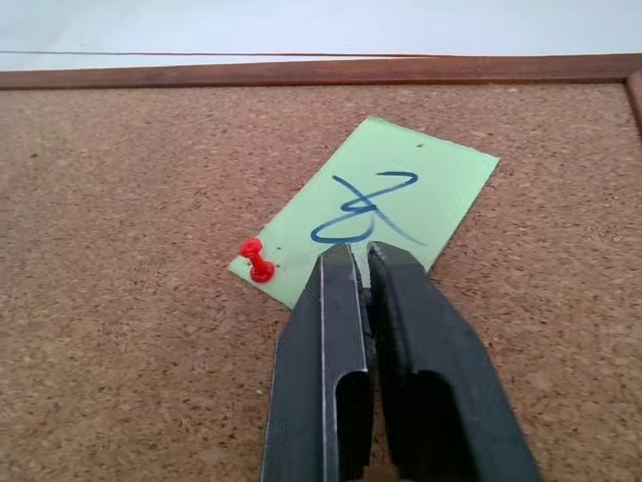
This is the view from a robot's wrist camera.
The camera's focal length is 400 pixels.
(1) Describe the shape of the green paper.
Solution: rectangular
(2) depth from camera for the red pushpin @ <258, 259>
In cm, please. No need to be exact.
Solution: 11
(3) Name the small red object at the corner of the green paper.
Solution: a pushpin
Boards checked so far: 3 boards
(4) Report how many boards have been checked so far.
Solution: 3 boards
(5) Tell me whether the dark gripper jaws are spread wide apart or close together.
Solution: The gripper jaws are close together.
